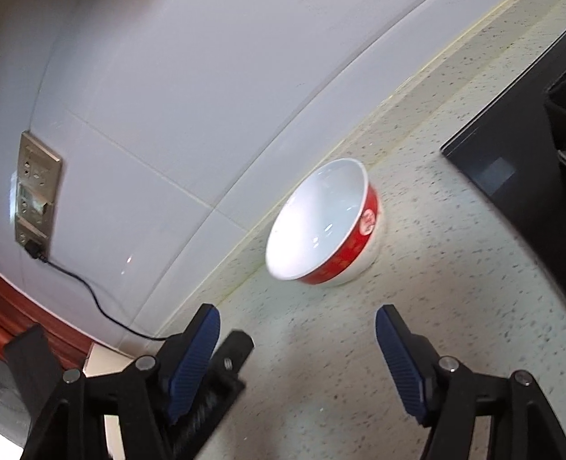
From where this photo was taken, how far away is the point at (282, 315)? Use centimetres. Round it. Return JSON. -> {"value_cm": 27}
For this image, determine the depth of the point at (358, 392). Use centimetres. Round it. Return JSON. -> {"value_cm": 16}
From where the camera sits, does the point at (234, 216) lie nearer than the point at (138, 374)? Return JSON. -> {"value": false}
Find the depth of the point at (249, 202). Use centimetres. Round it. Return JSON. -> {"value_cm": 33}
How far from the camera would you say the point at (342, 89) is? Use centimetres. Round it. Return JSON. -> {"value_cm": 24}
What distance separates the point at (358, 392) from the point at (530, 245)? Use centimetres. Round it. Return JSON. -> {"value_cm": 14}
